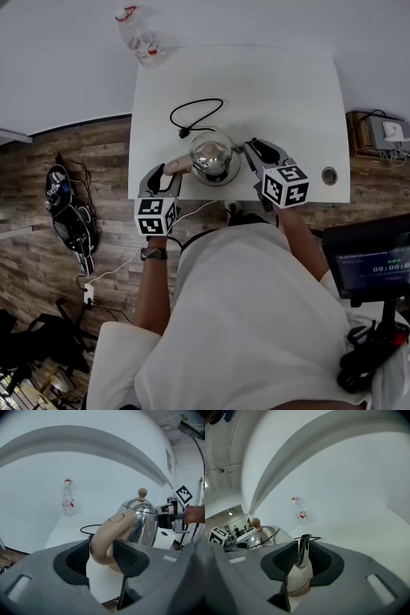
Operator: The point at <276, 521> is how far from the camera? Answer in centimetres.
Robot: 104.6 centimetres
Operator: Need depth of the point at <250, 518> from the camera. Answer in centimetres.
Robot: 234.8 centimetres
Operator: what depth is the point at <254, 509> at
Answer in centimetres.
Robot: 167.3 centimetres
